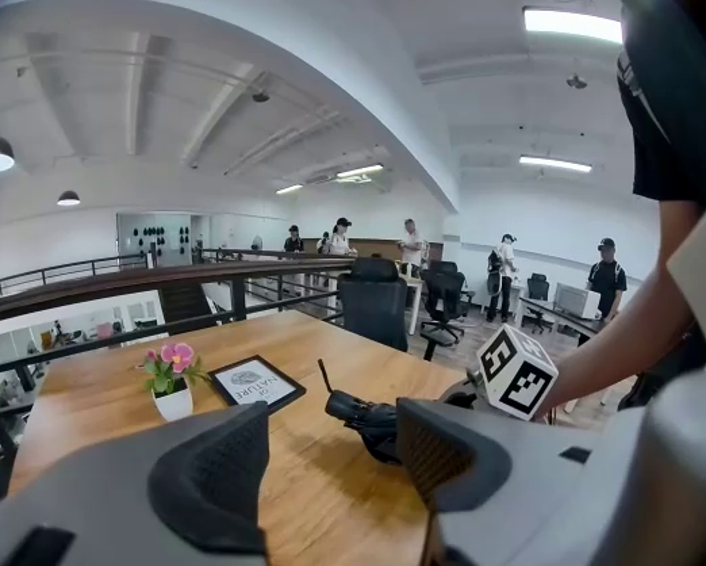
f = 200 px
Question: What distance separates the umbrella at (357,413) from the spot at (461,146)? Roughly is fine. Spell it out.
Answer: sixteen feet

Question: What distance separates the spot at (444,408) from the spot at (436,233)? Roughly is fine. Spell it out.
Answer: seventeen feet

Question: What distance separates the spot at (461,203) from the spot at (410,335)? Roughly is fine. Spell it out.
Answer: eleven feet

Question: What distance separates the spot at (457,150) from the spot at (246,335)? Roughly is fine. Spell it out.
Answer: sixteen feet

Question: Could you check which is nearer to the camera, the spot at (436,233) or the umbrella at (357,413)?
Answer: the umbrella at (357,413)

